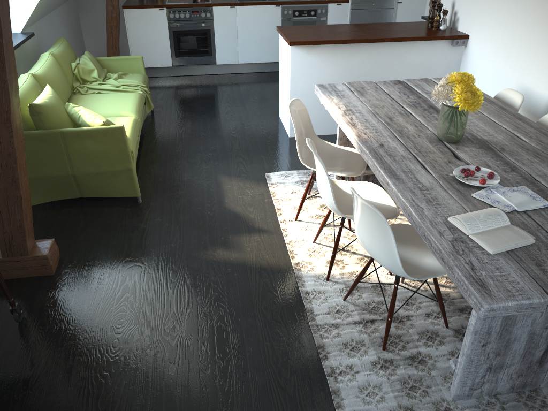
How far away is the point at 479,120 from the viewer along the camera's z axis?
2873 mm

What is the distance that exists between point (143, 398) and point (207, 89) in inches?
178

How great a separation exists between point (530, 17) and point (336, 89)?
5.16 ft

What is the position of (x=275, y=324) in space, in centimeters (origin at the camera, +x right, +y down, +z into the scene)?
(1, 63, 250)

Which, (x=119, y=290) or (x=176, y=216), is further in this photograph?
(x=176, y=216)

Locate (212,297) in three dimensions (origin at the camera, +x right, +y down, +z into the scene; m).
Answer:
(-0.35, 0.52, 2.68)

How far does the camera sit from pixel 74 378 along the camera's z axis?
2211mm

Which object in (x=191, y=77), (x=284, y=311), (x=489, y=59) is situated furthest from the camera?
(x=191, y=77)

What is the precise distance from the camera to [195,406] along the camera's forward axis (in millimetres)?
2080

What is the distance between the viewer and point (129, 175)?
3478 mm

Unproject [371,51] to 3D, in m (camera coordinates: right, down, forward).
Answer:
(0.89, -1.41, 4.34)

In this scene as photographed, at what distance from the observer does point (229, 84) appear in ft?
20.2

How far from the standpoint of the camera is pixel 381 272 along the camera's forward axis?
2857 mm

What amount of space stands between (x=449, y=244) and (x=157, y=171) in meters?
2.82

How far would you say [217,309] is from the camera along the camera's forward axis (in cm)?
260

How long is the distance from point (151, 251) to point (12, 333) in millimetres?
900

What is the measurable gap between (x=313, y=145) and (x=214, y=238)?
978 mm

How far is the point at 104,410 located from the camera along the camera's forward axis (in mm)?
2062

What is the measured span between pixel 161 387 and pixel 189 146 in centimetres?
269

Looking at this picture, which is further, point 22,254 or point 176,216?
point 176,216

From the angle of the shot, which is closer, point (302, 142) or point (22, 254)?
point (22, 254)

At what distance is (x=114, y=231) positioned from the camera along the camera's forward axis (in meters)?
3.25

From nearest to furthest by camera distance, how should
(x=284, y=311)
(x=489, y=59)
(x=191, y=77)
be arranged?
(x=284, y=311) < (x=489, y=59) < (x=191, y=77)
